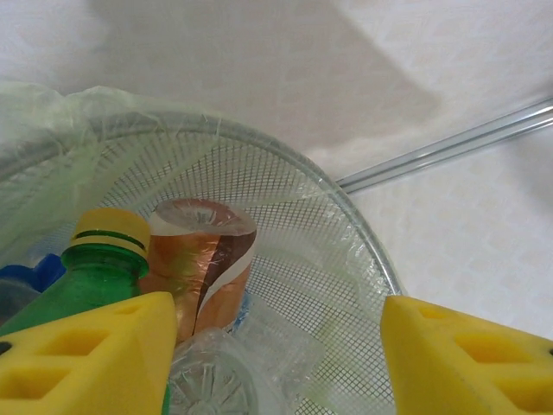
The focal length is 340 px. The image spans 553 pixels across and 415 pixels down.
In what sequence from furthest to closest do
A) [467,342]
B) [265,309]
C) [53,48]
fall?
[53,48] → [265,309] → [467,342]

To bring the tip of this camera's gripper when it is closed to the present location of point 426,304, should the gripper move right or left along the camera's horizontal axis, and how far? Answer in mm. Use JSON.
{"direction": "right", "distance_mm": 36}

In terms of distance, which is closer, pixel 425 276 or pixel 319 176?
pixel 319 176

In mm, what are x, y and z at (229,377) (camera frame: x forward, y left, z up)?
(156, 21, -79)

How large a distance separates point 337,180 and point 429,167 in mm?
197

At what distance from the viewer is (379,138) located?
57.5 centimetres

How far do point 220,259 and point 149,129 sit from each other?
0.238 ft

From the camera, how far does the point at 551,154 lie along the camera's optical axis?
52.6cm

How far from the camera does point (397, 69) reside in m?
0.387

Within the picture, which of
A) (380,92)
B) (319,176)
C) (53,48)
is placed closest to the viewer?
(319,176)

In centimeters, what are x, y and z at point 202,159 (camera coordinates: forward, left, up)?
(15.6, 3.4, 2.1)

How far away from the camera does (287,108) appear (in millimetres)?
444

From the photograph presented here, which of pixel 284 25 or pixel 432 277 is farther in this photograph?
pixel 432 277

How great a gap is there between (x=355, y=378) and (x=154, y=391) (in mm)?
185

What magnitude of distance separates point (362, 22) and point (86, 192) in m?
0.287

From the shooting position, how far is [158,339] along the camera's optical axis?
8.3 centimetres

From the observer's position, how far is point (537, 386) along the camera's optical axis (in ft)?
0.187

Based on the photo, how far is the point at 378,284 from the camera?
0.693 feet

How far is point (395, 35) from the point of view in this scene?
0.332 m

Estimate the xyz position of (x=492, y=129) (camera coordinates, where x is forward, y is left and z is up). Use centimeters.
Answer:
(56.3, -36.6, 12.9)

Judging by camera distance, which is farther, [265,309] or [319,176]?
[265,309]

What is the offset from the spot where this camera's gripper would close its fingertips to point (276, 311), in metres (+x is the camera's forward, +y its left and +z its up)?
(0.169, 0.000, -0.053)

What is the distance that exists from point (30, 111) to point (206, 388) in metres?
0.129

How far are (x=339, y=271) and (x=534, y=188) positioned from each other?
1.634 ft

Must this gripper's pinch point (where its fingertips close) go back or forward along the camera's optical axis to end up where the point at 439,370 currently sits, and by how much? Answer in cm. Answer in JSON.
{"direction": "back", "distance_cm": 3.3}

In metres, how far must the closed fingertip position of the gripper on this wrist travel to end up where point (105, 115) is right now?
0.079

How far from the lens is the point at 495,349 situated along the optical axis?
68mm
